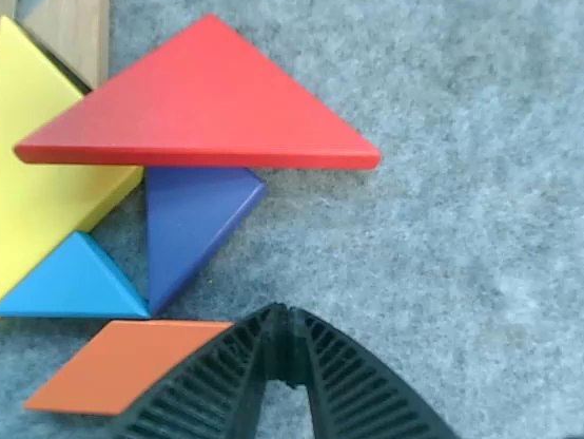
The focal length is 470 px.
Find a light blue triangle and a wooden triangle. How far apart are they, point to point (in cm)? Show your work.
Light blue triangle: at (67, 286), depth ~ 13.3 cm
Wooden triangle: at (73, 18), depth ~ 14.5 cm
Offset across the image ~ 8.0 cm
Depth offset = 14.5 - 13.3 = 1.2 cm
Total distance = sqrt(offset across the image**2 + depth offset**2) = sqrt(8.0**2 + 1.2**2) = 8.1 cm
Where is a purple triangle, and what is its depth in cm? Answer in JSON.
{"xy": [188, 222], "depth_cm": 13.2}
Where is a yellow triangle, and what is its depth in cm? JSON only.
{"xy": [25, 175], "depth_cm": 13.9}
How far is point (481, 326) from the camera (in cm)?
13.4
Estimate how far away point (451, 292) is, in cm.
13.5
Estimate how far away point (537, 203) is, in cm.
13.7
